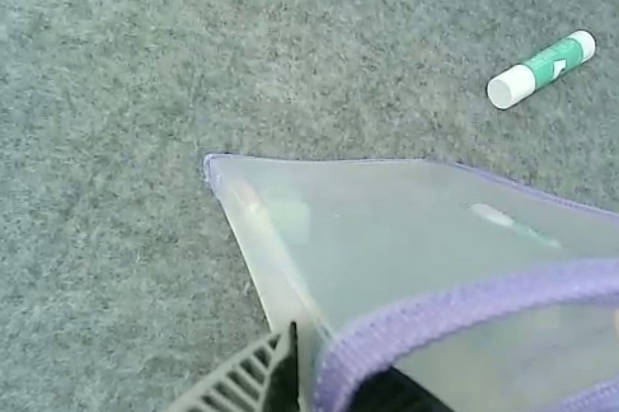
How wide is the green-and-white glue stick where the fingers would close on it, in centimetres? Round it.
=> 2
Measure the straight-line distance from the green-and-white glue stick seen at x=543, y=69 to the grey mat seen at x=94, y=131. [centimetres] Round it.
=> 27
